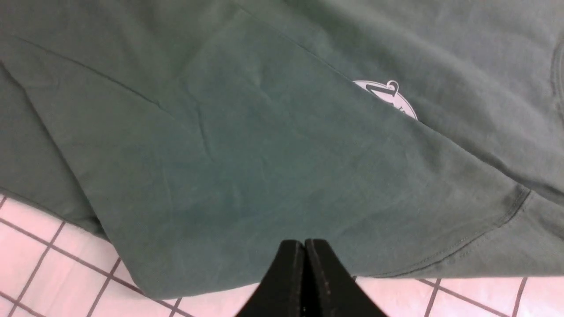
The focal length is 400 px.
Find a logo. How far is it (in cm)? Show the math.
Position in the image: (387, 94)
Edges: (385, 101), (396, 82)
Size in pixels = √((396 - 385)² + (101 - 82)²) = 22 px
Real size ≈ 1.7 cm
Distance from the camera = focal length × real size / size in pixels = 400 × 1.7 / 22 = 30.9 cm
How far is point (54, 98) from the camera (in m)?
0.307
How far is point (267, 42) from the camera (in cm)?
30.7
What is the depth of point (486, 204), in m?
0.264
